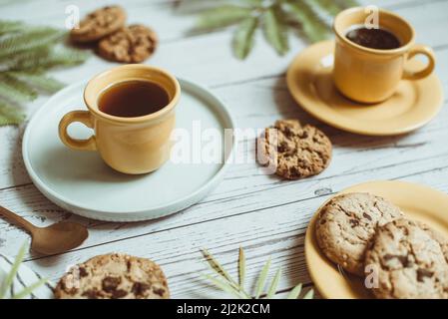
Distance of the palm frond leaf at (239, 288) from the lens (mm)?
633mm.
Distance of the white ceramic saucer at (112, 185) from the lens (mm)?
691mm.
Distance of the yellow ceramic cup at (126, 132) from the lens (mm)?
655mm.
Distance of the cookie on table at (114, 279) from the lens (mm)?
615mm.
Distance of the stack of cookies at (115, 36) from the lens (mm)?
854mm.
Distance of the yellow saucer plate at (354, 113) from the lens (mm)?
772mm.
